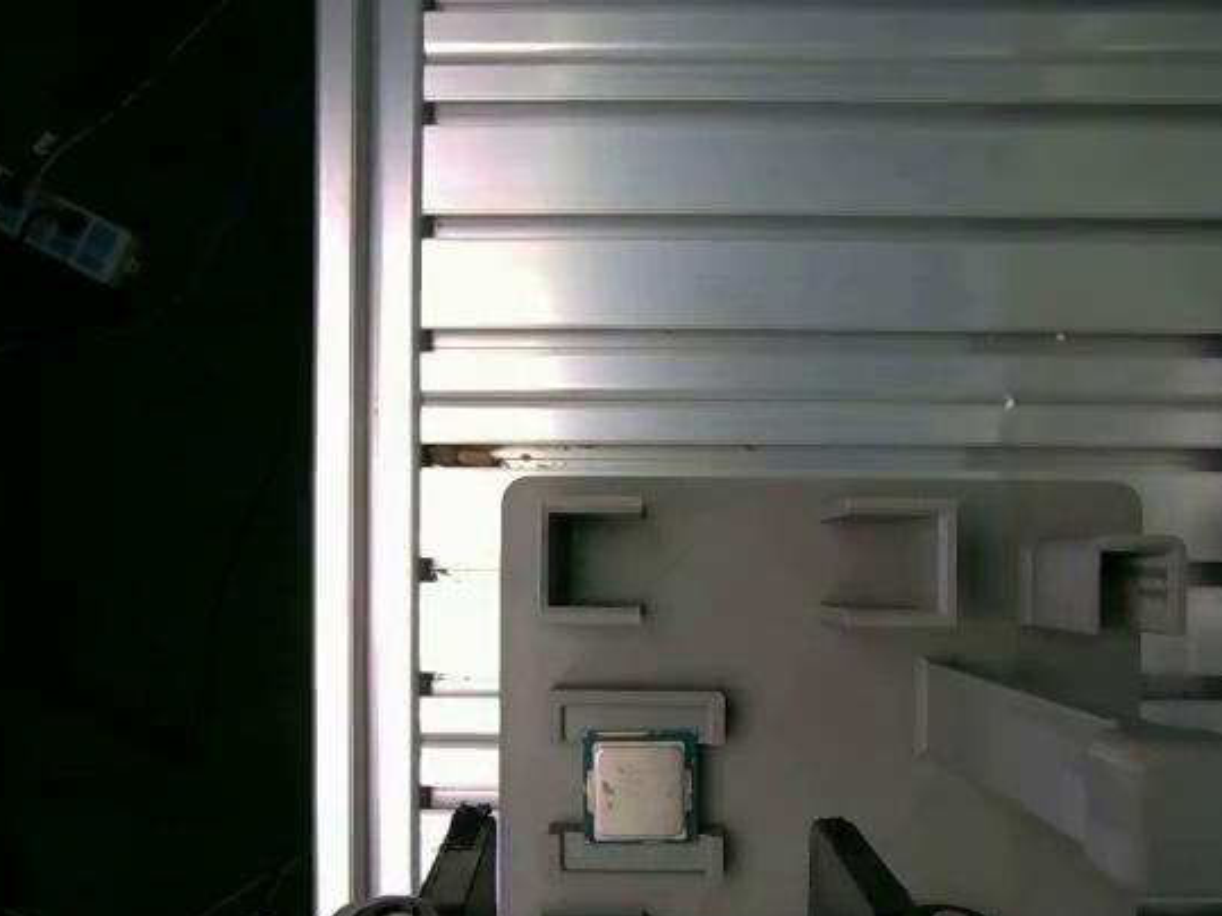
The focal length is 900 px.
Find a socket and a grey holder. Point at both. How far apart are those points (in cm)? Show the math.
Socket: at (64, 232), depth: about 114.9 cm
Grey holder: at (1087, 583), depth: about 26.6 cm
Gap in the image plane: about 95.7 cm
Depth gap = 114.9 - 26.6 = 88.3 cm
Total distance = sqrt(gap in the image plane^2 + depth gap^2) = sqrt(95.7^2 + 88.3^2) = 130.2 cm
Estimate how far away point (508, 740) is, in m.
0.306
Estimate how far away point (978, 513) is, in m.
0.303
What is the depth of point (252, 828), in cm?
115.7
